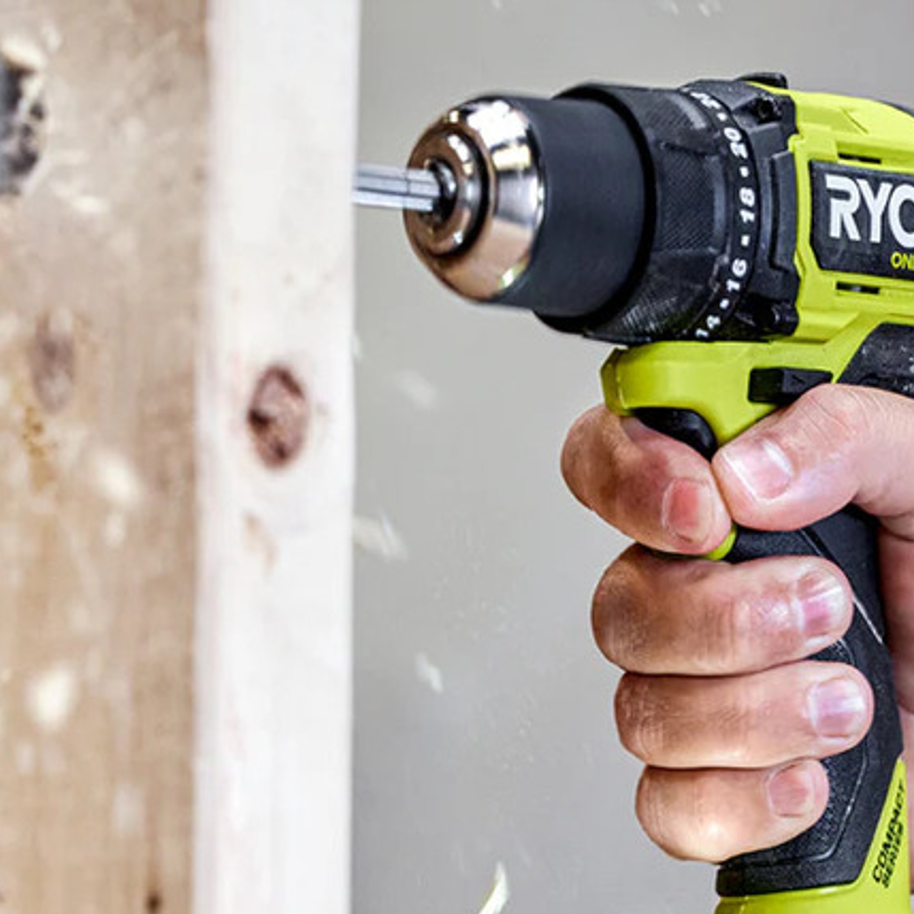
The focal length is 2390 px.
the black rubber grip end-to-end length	10.5 centimetres
